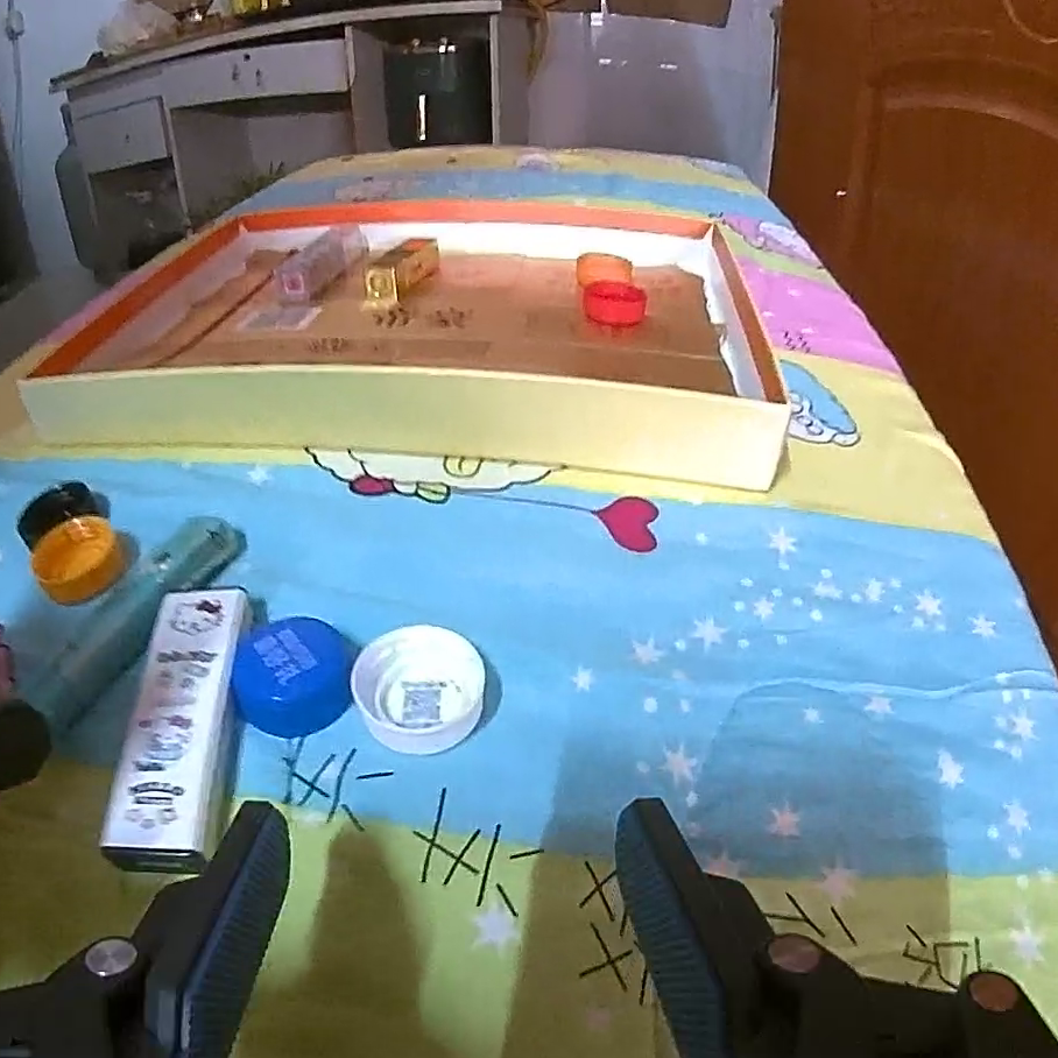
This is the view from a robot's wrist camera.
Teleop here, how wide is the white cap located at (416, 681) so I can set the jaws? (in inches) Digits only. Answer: 1.2
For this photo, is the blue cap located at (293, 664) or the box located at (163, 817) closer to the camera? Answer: box
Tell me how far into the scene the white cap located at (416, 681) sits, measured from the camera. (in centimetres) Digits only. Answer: 16.9
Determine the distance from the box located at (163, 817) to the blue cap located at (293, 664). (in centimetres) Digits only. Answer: 4.8
